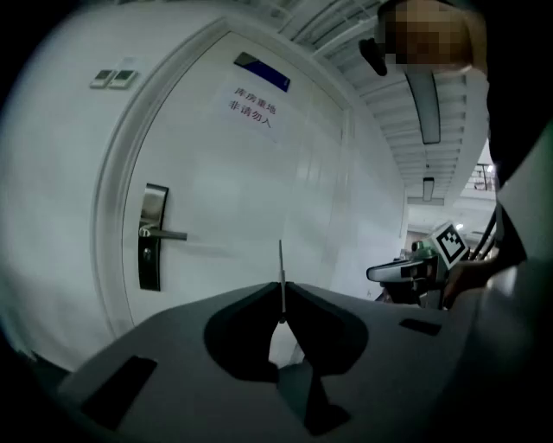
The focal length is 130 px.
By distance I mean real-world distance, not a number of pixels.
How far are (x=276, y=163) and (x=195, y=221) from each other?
0.372 meters

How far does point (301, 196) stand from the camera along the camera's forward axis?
22.99 inches

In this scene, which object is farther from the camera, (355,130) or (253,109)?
(355,130)

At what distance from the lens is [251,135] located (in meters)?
0.436

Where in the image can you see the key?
(280, 260)

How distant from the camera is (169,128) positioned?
0.287 m

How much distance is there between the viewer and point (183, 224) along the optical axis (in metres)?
0.346

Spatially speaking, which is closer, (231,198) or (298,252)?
(231,198)

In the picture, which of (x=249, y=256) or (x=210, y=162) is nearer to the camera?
(x=210, y=162)

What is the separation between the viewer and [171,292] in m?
0.322

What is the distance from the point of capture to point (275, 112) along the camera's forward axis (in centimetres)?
47.7

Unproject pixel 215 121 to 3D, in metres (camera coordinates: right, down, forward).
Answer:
(-0.215, -0.338, 0.361)

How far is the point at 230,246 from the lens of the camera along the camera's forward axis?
428 mm

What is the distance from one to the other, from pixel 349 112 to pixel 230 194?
1180mm

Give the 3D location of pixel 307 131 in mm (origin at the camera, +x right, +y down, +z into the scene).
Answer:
(148, -447, 583)

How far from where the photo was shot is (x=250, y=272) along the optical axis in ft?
1.542

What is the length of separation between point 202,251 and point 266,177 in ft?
1.136

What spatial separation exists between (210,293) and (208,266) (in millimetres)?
104

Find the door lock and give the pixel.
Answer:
[152,264]
